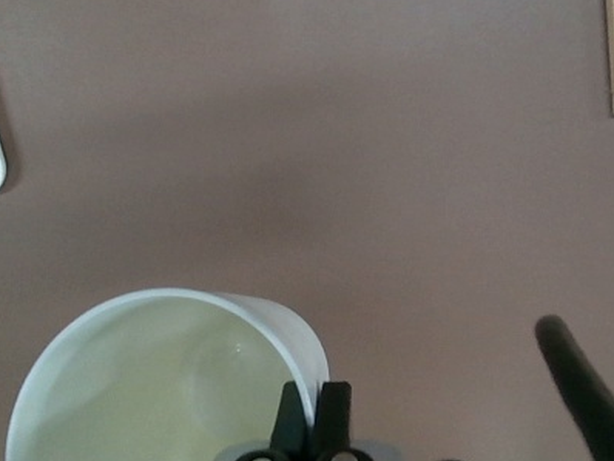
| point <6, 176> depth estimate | 23 inches |
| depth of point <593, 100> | 20 inches |
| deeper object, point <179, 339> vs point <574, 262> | Point <574, 262> |
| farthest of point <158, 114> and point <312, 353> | Point <158, 114> |
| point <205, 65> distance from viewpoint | 21 inches |
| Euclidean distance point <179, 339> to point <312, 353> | 2 inches |
